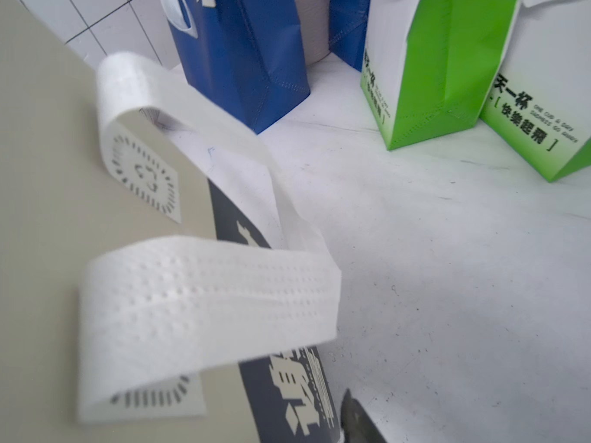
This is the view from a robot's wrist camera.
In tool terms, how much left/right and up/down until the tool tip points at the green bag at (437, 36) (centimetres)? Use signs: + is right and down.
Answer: (13.7, -13.1)
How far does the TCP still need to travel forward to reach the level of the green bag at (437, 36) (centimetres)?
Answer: 23.6
